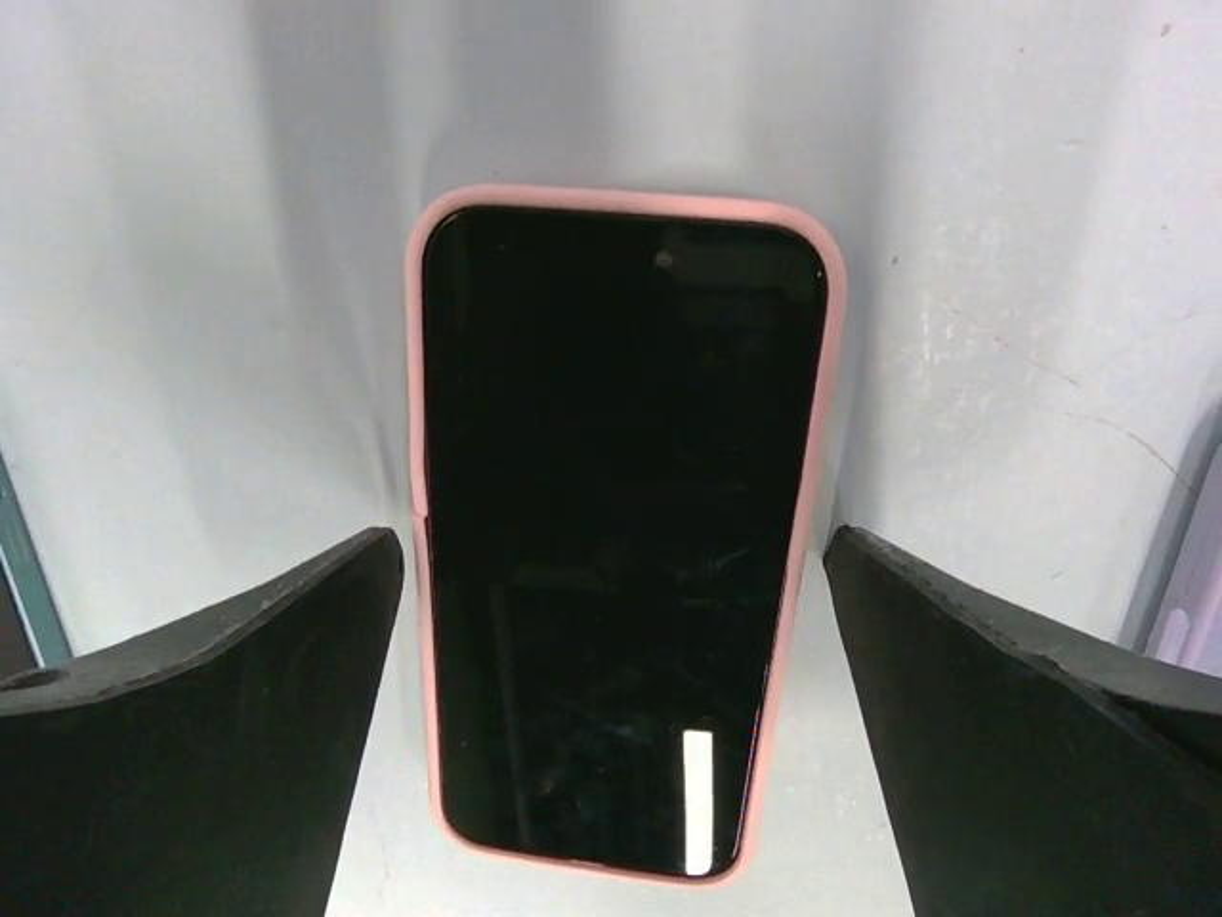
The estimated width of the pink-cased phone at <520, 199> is 0.08 m.
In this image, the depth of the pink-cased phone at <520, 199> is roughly 0.13 m.
